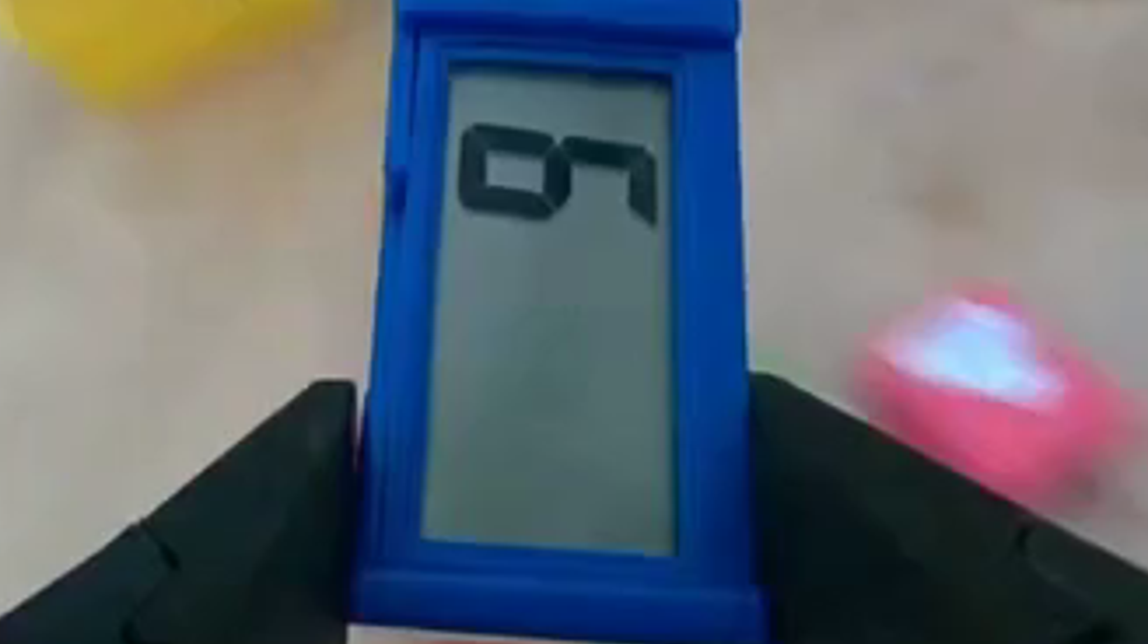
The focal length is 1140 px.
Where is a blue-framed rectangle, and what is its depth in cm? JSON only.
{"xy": [673, 596], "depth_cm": 8.8}
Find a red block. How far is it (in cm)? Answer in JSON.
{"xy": [985, 393], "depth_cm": 21.4}
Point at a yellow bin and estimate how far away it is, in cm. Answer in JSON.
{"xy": [134, 12], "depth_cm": 36.5}
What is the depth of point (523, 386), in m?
0.10
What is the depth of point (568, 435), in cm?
9.5
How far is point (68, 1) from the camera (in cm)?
35.1
